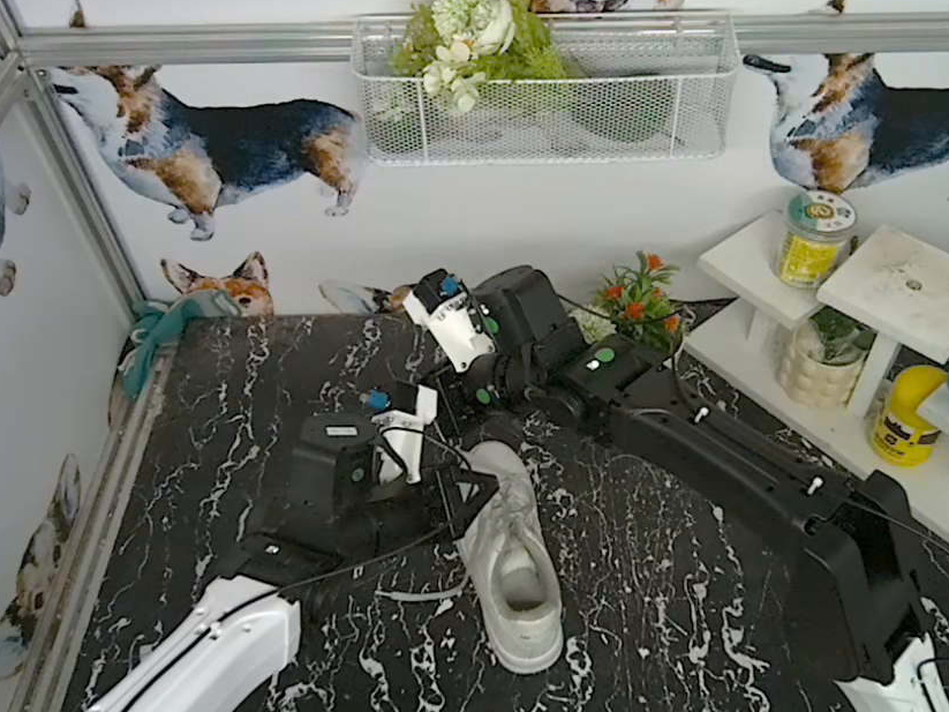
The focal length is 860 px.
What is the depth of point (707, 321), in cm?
122.1
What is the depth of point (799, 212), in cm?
100.4
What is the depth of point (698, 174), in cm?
111.7
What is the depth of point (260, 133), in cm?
104.2
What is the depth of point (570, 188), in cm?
112.0
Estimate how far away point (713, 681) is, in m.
0.900
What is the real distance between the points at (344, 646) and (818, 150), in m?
0.829
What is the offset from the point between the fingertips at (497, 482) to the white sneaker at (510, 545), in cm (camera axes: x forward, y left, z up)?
7.8, -1.1, -7.4
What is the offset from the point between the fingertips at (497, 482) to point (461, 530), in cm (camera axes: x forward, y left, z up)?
-9.9, 2.7, -2.9
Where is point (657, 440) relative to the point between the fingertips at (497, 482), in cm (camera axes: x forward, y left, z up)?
-18.1, -12.4, 5.2
